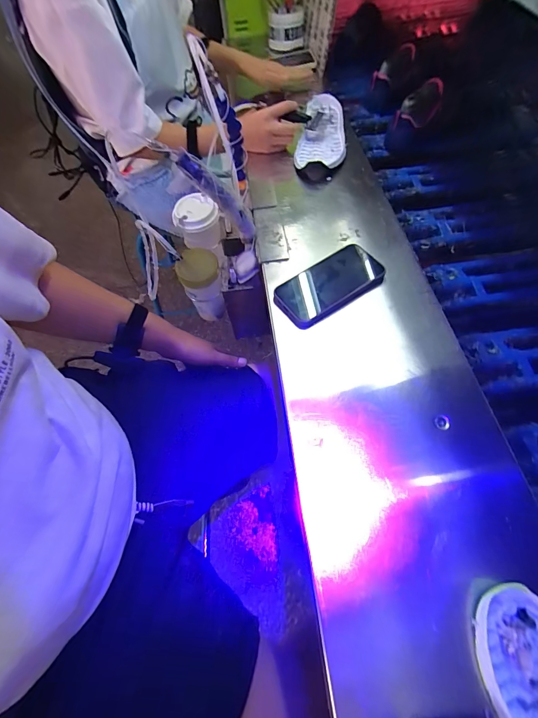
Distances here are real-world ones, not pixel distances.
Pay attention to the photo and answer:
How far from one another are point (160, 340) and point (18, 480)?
0.864ft

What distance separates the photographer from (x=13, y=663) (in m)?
0.239

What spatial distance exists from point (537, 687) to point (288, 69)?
114.1 cm

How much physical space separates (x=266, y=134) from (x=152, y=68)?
0.289m

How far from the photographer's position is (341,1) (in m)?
1.444

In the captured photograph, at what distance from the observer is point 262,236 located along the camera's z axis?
550mm

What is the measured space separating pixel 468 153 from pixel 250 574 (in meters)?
1.198

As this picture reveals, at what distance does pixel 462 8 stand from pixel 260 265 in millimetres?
1288

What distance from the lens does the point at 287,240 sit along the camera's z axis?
0.550 m

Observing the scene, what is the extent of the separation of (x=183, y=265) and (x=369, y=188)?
371 millimetres

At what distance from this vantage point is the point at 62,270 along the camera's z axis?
0.429 meters

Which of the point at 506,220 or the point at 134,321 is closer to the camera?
the point at 134,321

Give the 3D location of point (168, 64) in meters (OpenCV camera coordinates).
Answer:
(-0.219, -0.642, 0.703)

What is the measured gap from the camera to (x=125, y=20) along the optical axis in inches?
23.20

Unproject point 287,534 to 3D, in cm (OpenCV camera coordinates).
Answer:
(5.5, 53.1, 97.3)

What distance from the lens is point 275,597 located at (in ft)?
2.952

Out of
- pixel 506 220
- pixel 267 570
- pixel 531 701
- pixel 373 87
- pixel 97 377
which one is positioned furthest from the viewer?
pixel 267 570

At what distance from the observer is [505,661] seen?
27.0 cm

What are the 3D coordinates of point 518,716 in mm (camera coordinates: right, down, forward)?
(198, 283, 256)

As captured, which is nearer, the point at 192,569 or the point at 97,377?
the point at 192,569

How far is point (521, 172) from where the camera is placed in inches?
25.26

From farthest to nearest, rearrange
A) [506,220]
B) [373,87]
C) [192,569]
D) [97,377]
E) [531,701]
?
[373,87] > [506,220] > [97,377] > [192,569] > [531,701]

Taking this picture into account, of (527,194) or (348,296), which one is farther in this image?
(527,194)
